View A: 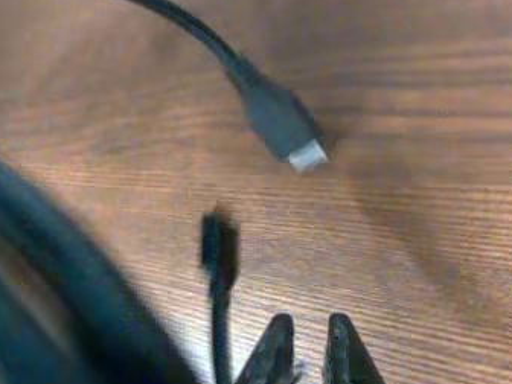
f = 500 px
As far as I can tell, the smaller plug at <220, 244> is 23 centimetres from the camera.
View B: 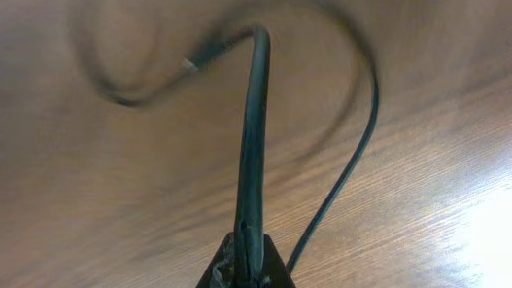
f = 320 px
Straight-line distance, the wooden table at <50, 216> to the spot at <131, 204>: 8 centimetres.
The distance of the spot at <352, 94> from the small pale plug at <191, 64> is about 15 centimetres.
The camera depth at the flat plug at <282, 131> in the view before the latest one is 20 centimetres.
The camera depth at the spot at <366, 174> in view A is 19 centimetres.
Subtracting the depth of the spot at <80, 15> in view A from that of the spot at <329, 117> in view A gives -14 centimetres.
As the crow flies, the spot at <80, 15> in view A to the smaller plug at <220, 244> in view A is 21 centimetres.
